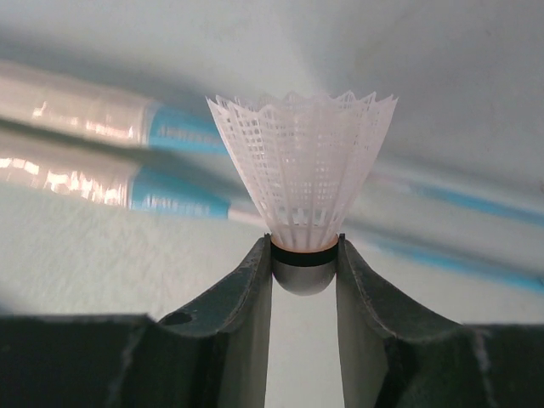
[INFO] depth to point column 496, row 66: 17 centimetres.
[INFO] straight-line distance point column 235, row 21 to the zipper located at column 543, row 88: Can't see any zipper.
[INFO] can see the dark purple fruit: No.
[INFO] point column 499, row 208 camera depth: 19 centimetres.
